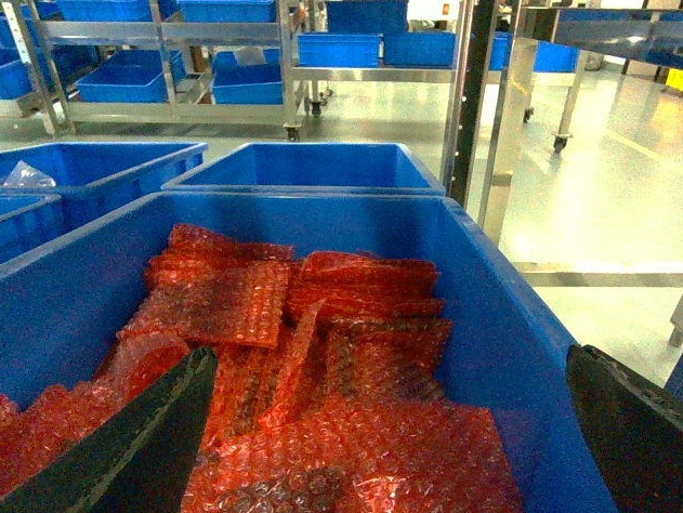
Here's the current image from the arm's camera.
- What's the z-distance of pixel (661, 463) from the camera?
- 2.8 inches
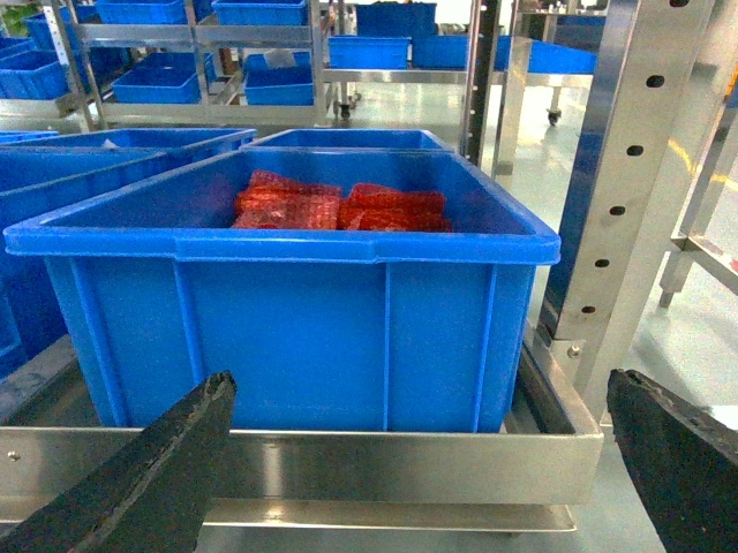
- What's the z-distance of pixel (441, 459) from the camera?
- 13.3 inches
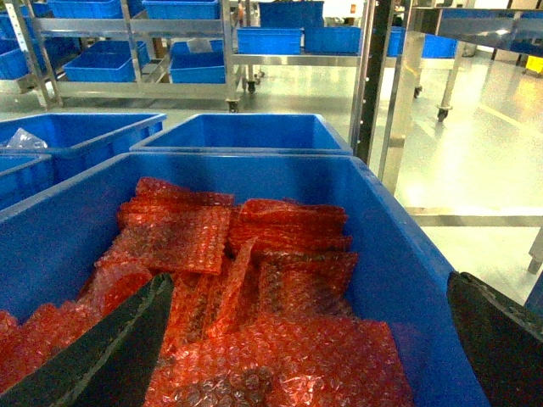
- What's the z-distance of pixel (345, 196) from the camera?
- 19.0 inches
